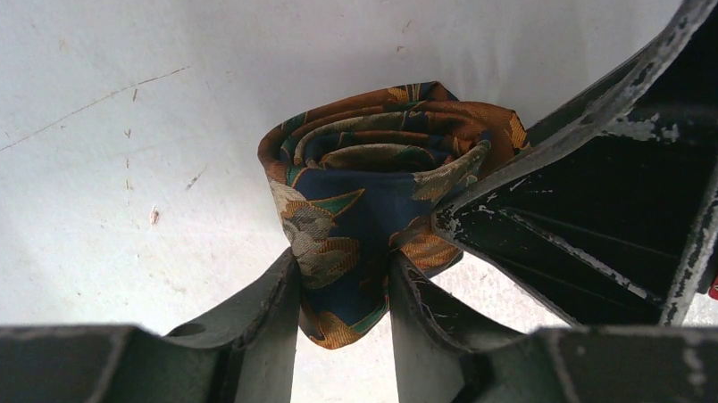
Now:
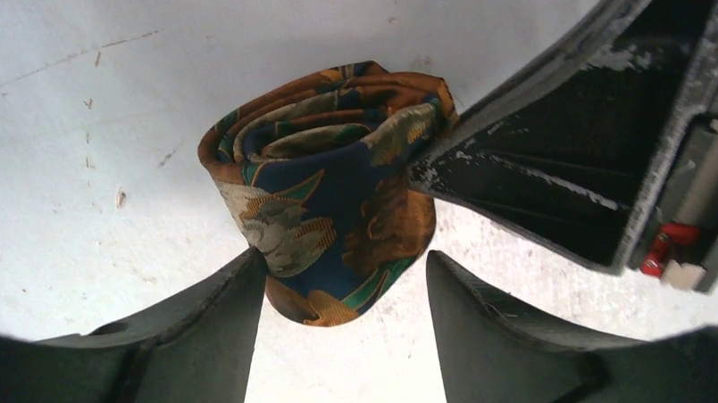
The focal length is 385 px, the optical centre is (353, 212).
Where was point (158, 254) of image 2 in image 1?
[187, 267]
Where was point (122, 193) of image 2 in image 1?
[156, 212]
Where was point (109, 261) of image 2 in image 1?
[146, 272]
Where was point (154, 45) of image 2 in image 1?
[181, 81]
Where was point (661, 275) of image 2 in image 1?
moved
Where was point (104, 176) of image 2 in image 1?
[141, 197]
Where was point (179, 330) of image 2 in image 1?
on the gripper
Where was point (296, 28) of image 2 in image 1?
[307, 60]
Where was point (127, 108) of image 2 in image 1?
[159, 137]
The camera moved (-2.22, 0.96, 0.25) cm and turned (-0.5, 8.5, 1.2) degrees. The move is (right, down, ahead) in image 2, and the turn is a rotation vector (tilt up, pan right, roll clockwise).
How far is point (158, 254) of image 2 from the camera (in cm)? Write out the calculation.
Match in image 1: (187, 267)
Lens distortion: small
Without the rotation = (187, 267) rotated by (0.5, -8.5, -1.2) degrees = (116, 272)
Disparity in x = 116 − 158 = -42 px
Pixels from centre = 116 − 353 = -237 px
Depth = (focal length × move right − pixels from centre × move ahead) ÷ disparity = (385 × (-2.22) − (-237) × 0.25) ÷ (-42) = (-854.7 − (-59.25)) ÷ (-42) = -795.45 ÷ (-42) = 18.9 cm
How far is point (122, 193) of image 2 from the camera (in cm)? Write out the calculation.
Match in image 1: (156, 212)
Lens distortion: small
Without the rotation = (156, 212) rotated by (0.5, -8.5, -1.2) degrees = (77, 214)
Disparity in x = 77 − 122 = -45 px
Pixels from centre = 77 − 353 = -276 px
Depth = (focal length × move right − pixels from centre × move ahead) ÷ disparity = (385 × (-2.22) − (-276) × 0.25) ÷ (-45) = (-854.7 − (-69)) ÷ (-45) = -785.7 ÷ (-45) = 17.5 cm
